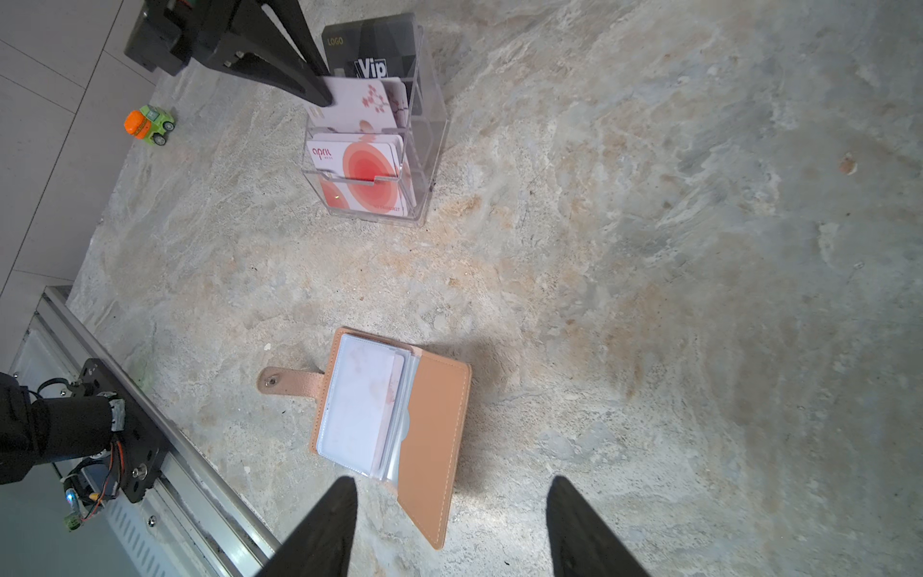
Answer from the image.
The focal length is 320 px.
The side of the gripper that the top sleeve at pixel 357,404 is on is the left.
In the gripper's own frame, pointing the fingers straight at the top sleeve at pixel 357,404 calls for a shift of 76 millimeters left and 100 millimeters down.
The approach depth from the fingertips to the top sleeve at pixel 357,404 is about 143 millimeters.
